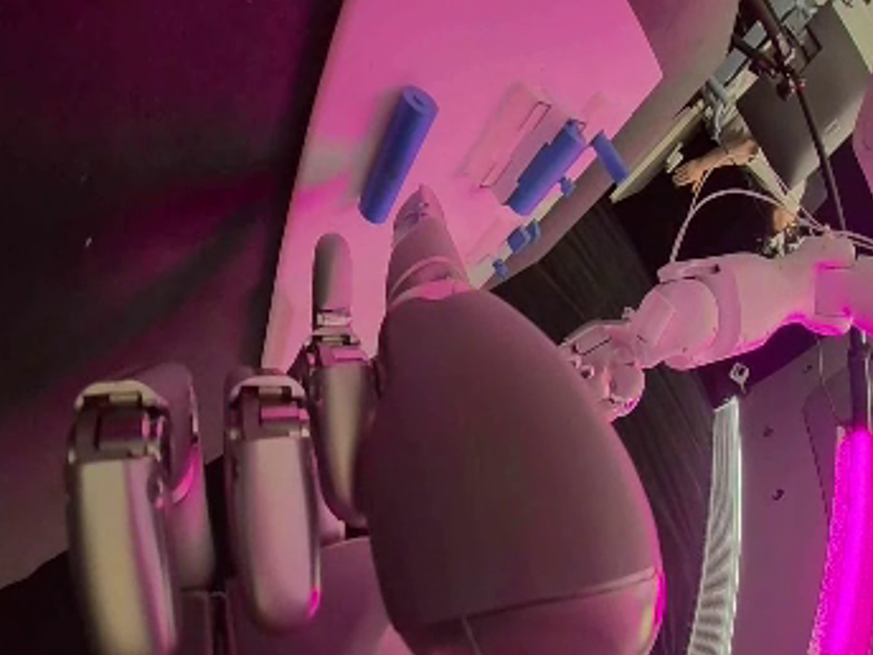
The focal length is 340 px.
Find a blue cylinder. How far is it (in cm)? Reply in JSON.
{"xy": [414, 112], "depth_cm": 10.5}
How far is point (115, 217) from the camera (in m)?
0.079
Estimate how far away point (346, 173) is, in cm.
13.0
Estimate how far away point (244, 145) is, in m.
0.095
